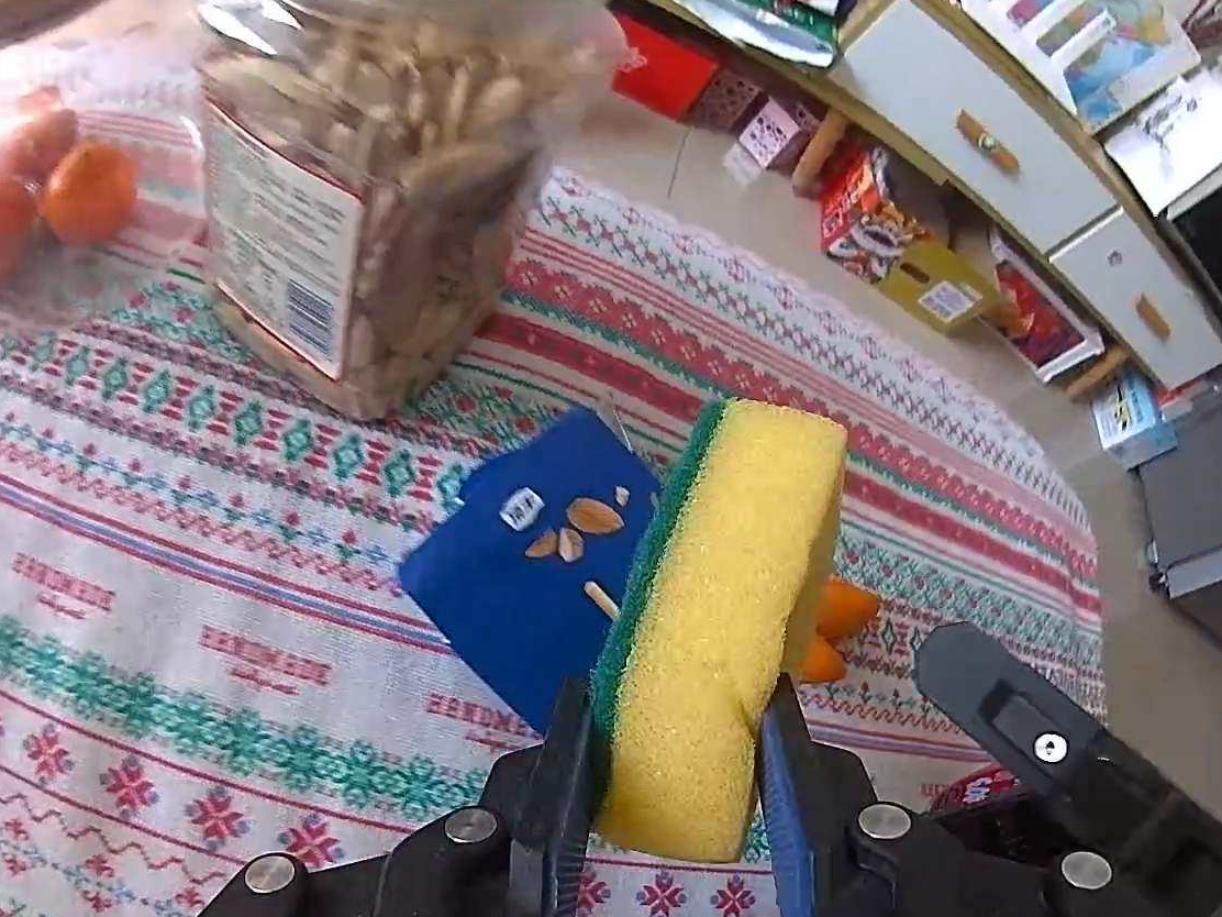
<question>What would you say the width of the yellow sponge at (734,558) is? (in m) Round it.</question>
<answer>0.04 m</answer>
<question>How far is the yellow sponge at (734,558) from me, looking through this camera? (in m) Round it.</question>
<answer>0.13 m</answer>
